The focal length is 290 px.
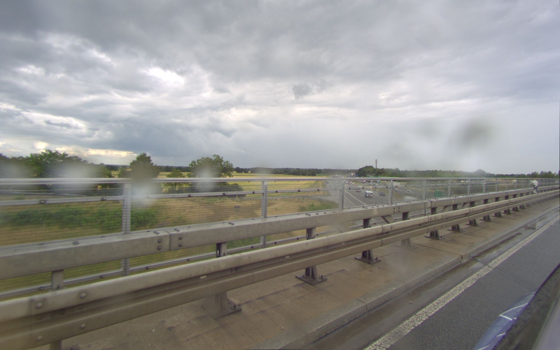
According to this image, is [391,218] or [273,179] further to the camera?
[391,218]

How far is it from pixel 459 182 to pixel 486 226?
287 cm

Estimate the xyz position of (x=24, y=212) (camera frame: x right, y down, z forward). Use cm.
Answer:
(-5355, 831, 6149)

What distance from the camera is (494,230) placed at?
23.8 ft

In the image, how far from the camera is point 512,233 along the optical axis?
7.18 metres

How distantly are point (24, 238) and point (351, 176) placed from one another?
2539 inches

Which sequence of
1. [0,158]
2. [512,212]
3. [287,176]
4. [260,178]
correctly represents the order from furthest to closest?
[0,158]
[512,212]
[287,176]
[260,178]

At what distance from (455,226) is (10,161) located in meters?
106

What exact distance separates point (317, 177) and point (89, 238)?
187 feet

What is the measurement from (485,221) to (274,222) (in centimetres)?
4452

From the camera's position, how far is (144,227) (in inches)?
2288

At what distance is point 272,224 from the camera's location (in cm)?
5058

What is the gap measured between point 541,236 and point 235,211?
61.8 metres

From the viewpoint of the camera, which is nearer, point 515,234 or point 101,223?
point 515,234

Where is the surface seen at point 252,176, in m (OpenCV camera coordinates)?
(-0.36, 0.07, 4.34)

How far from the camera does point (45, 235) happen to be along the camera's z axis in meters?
52.8

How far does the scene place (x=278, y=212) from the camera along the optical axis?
65808 mm

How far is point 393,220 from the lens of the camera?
23.4 ft

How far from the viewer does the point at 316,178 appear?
17.2ft

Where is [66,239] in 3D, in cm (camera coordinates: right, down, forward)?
(-3722, 1145, 5123)

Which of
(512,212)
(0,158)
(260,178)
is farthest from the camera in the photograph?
(0,158)

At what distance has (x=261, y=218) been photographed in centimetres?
5731

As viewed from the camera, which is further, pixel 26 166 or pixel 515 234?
pixel 26 166
